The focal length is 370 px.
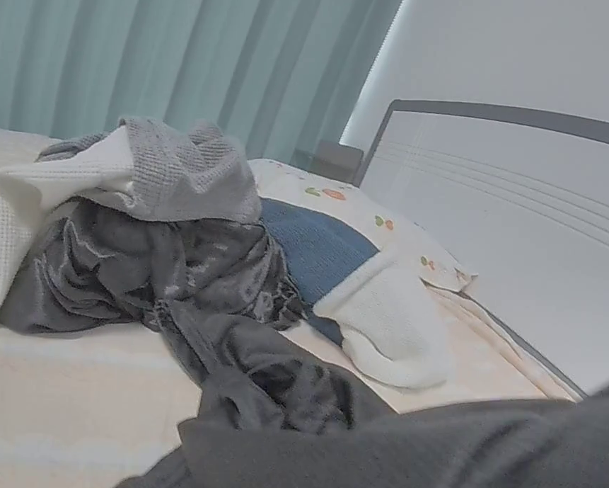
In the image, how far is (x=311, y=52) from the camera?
1.499 m

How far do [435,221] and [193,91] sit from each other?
1007 millimetres

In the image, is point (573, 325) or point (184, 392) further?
point (573, 325)

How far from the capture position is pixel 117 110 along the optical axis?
1302 mm

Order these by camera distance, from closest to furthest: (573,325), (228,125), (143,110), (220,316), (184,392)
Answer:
1. (184,392)
2. (220,316)
3. (573,325)
4. (143,110)
5. (228,125)

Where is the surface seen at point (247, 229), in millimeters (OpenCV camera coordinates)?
(-49, -13, 324)

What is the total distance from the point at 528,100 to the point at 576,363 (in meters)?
0.585

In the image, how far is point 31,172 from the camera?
0.596 feet

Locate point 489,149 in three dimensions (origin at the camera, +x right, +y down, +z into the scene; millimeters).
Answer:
(424, -234, 835)

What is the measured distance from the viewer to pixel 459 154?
921 mm

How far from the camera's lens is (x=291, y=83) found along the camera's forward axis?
5.006ft

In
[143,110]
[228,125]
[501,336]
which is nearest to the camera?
[501,336]

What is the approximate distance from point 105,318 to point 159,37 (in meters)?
1.384

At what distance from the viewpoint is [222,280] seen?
300 mm

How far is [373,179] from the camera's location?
1250mm

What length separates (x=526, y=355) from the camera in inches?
22.15

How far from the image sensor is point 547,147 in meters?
0.694

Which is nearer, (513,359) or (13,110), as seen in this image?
(513,359)

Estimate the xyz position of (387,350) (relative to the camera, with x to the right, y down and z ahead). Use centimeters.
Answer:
(7.3, 8.8, 30.3)

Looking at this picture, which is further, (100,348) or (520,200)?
(520,200)

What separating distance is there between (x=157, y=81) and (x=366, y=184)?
84.5 centimetres

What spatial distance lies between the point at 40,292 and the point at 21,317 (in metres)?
0.020

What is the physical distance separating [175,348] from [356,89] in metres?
1.581
